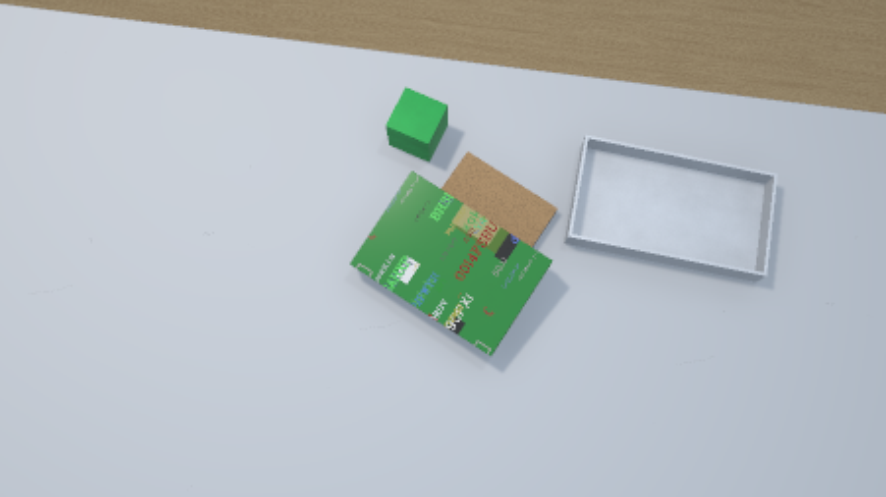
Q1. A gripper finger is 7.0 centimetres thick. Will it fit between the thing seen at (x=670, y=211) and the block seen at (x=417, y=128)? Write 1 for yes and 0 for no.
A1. 1

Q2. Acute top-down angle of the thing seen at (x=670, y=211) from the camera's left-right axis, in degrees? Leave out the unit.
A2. 12

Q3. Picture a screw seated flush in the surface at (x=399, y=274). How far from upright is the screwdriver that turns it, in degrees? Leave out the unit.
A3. 9

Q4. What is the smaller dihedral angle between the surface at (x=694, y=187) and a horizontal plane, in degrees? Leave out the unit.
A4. 0

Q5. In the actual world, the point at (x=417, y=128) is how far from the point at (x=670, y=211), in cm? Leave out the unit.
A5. 26.4

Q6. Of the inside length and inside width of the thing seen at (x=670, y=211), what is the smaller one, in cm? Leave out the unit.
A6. 10.1

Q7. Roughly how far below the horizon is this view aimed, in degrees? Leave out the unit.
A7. 74

